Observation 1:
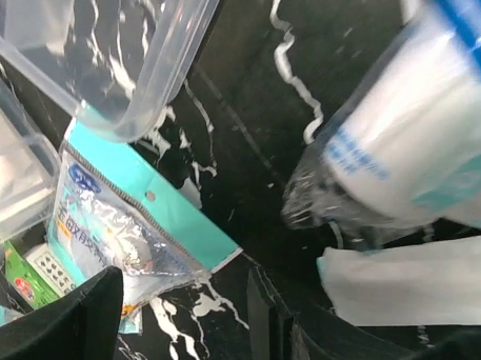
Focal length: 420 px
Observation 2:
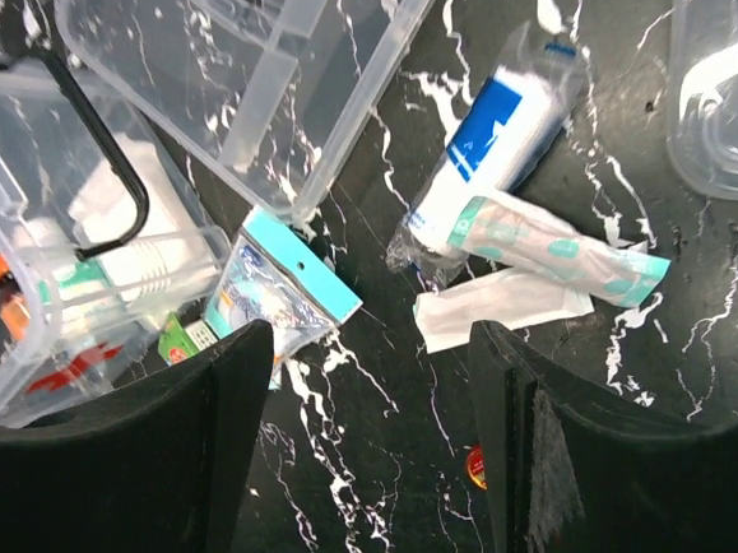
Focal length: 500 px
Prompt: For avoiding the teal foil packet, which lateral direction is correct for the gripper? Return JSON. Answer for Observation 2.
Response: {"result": "left"}

